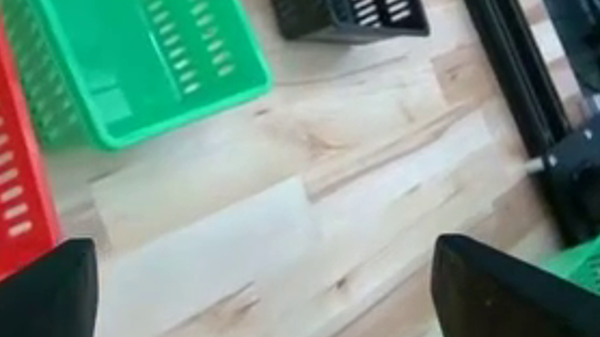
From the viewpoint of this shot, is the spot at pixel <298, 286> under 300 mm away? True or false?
false

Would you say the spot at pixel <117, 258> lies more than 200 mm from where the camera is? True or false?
true

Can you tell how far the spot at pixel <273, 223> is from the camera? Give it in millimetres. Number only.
419

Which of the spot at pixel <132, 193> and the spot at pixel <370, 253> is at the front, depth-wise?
spot at pixel <132, 193>

